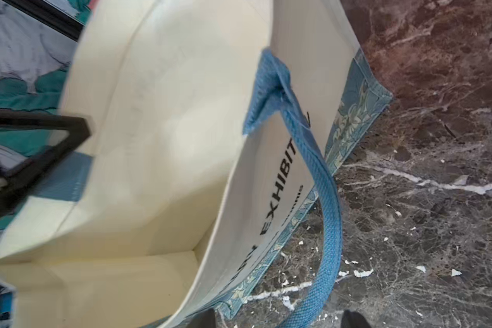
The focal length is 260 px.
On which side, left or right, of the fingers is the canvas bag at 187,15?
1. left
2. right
1.
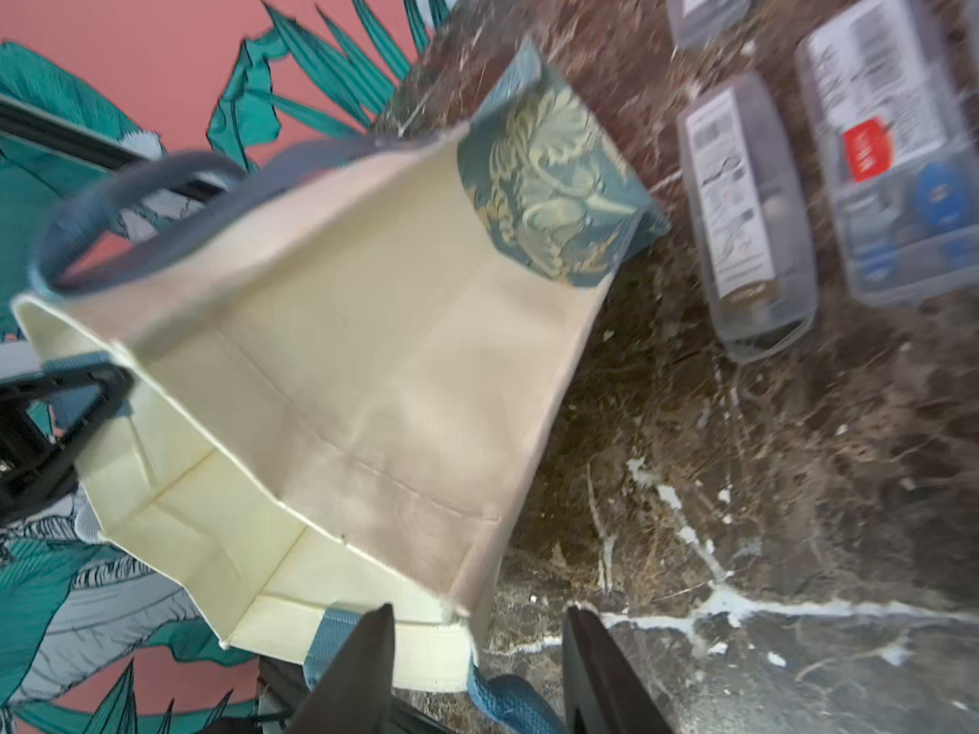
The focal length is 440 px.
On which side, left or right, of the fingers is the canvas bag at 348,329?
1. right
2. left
2.
